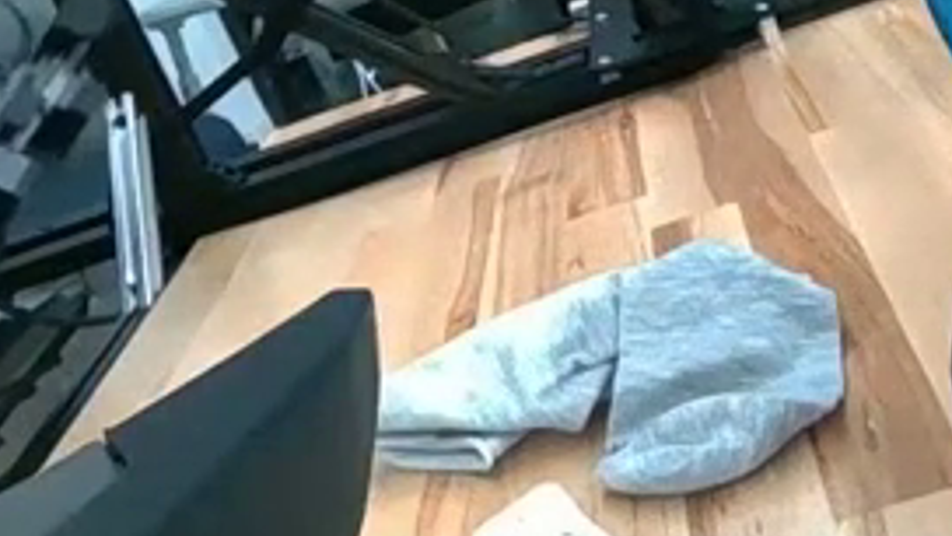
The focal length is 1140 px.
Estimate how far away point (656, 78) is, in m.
0.75
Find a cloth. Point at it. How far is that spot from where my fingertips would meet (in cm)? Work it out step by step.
Where the fingertips would meet: at (694, 328), depth ≈ 10.9 cm
Cloth: at (691, 331), depth ≈ 42.2 cm
Ahead = object depth - fingertip depth = 42.2 - 10.9 = 31.3 cm
Right of the fingertips ≈ 2.9 cm
Down from the fingertips ≈ 5.4 cm
Distance = √(ahead² + right² + down²) = √(31.3² + 2.9² + 5.4²) = 31.9 cm
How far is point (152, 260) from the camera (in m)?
0.73
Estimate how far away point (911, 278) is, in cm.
43.8
